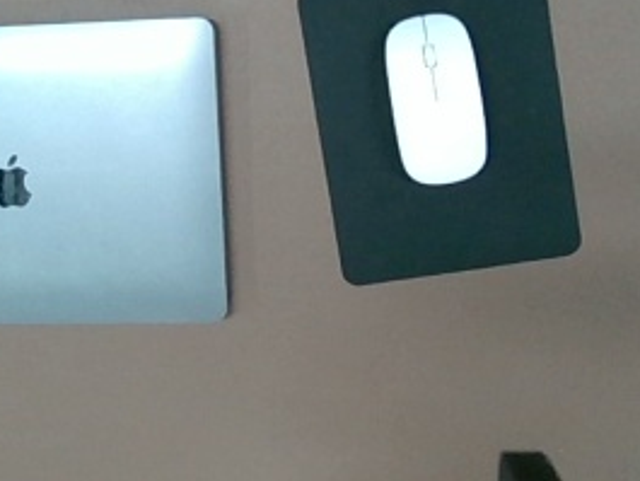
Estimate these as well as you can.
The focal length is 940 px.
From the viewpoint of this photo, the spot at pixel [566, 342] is 66.5 centimeters away.
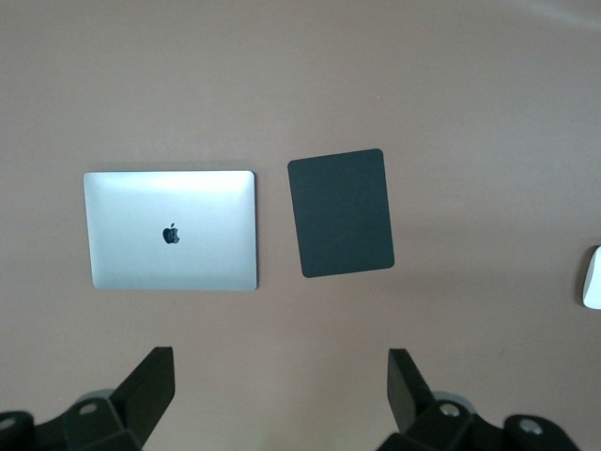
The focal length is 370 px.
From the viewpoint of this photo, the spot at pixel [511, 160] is 61.2 centimeters away.
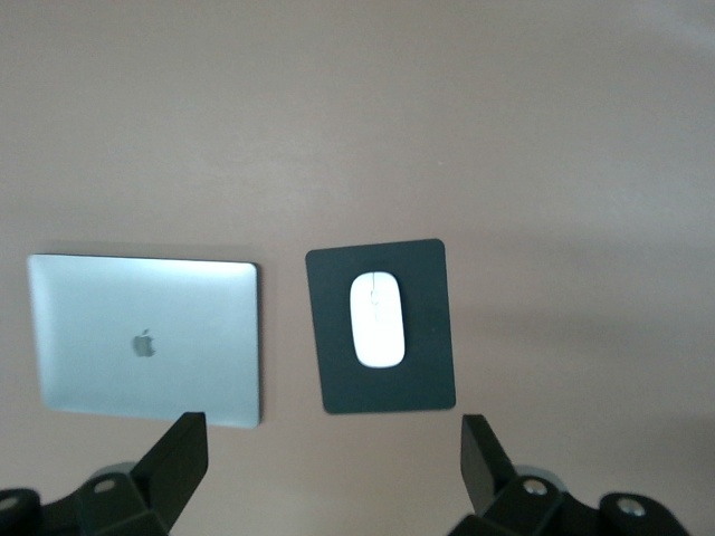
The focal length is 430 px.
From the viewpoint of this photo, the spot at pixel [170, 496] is 12.3 centimeters away.
